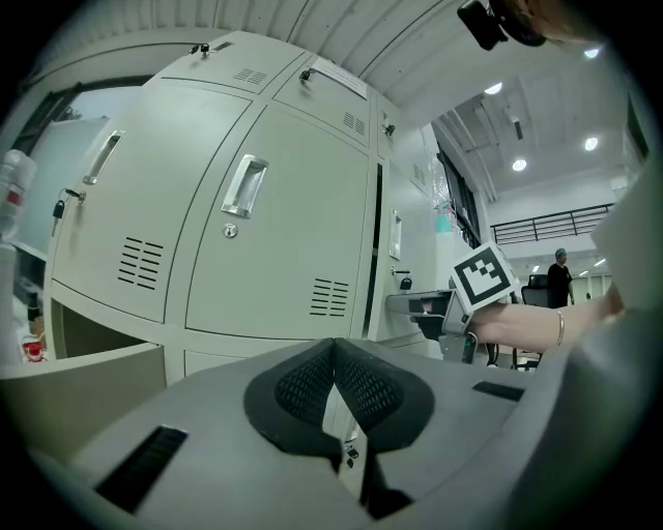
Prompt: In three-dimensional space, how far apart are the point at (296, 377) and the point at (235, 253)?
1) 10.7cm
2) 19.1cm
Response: 2

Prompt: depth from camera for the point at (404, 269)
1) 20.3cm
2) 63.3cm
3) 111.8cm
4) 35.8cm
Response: 4

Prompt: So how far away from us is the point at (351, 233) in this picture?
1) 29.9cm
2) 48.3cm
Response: 1

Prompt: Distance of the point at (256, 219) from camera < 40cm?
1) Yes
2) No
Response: 1

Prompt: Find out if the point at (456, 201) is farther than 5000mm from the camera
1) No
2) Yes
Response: 1

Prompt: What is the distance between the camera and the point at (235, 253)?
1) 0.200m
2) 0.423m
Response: 1

